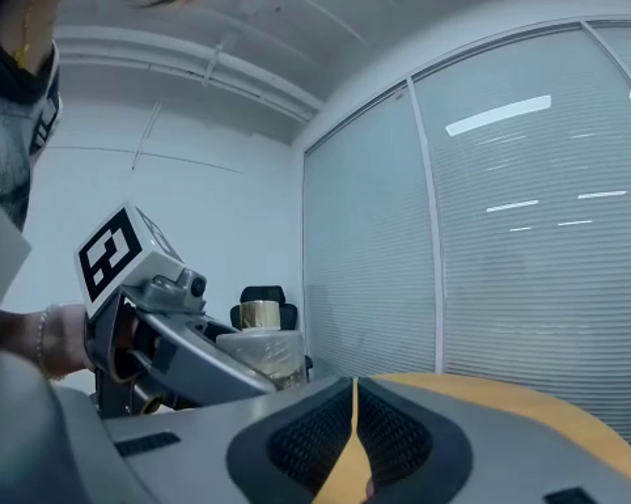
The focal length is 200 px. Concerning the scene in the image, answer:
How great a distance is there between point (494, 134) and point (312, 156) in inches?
54.92

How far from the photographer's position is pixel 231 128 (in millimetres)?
1766

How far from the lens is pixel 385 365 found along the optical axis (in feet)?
2.94

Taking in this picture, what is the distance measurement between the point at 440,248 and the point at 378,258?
13.35 inches

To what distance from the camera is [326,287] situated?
1.35 m

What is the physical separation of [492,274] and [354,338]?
2.721 ft

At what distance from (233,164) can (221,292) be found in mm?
1108

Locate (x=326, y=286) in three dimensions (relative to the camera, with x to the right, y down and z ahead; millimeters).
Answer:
(74, 235, 1355)

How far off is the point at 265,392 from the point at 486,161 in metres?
0.99

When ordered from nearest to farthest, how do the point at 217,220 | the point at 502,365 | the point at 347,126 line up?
the point at 502,365
the point at 347,126
the point at 217,220

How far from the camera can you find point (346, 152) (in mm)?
1334

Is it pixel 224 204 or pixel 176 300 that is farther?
pixel 224 204

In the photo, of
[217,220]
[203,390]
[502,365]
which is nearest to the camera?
[203,390]

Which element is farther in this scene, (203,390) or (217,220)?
(217,220)

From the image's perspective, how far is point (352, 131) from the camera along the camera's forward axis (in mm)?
1308

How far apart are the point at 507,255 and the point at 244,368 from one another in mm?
851

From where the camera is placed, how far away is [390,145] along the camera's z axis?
40.44 inches

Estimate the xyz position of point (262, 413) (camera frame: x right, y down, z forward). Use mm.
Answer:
(-22, 58, 60)

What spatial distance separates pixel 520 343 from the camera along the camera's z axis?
1.399ft

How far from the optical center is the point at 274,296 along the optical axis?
1563 millimetres

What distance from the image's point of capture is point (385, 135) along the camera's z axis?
3.492ft

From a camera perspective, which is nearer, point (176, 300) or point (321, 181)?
point (176, 300)

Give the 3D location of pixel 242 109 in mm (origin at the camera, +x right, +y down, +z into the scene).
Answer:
(-786, -1464, 1859)
